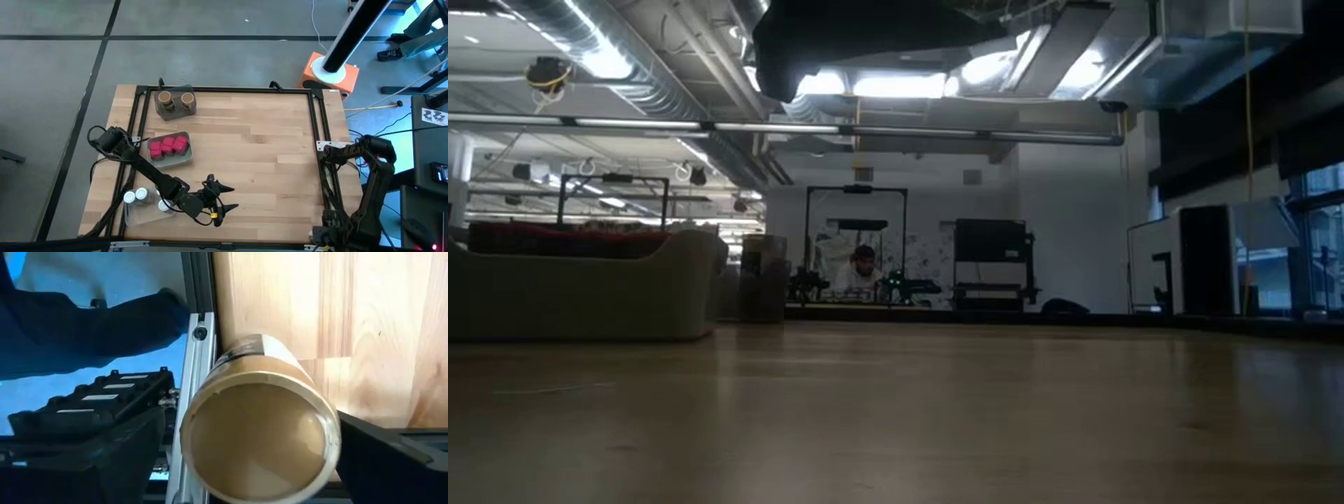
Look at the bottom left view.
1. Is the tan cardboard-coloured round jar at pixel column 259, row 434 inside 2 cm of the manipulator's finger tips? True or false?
false
